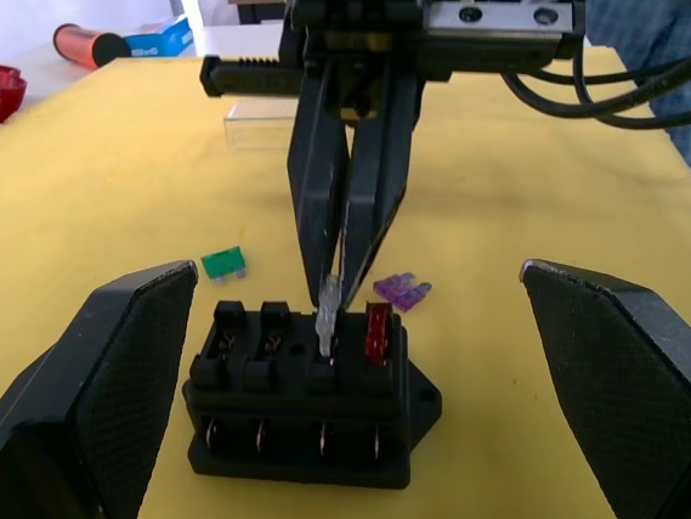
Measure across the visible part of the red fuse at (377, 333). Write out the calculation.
True size ≈ 1.8 cm
Edge pixels: (376, 365), (378, 303)
Size in the image = √((378 − 376)² + (365 − 303)²) = 62 px
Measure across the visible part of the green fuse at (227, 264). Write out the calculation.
True size ≈ 1.8 cm
Edge pixels: (205, 271), (245, 259)
Size in the image = √((245 − 205)² + (271 − 259)²) = 42 px
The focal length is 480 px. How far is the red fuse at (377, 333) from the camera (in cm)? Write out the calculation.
Distance = focal length × true size ÷ size in the image = 480 × 1.8 ÷ 62 = 13.9 cm
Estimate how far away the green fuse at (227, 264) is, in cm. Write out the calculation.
Distance = focal length × true size ÷ size in the image = 480 × 1.8 ÷ 42 = 20.6 cm
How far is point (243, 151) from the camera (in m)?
0.32
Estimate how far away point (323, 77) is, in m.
0.14
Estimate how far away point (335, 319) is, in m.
0.13
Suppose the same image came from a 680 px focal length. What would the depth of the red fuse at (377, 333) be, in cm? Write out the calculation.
Distance = focal length × true size ÷ size in the image = 680 × 1.8 ÷ 62 = 19.7 cm
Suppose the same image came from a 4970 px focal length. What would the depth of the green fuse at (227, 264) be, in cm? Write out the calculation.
Distance = focal length × true size ÷ size in the image = 4970 × 1.8 ÷ 42 = 213.0 cm
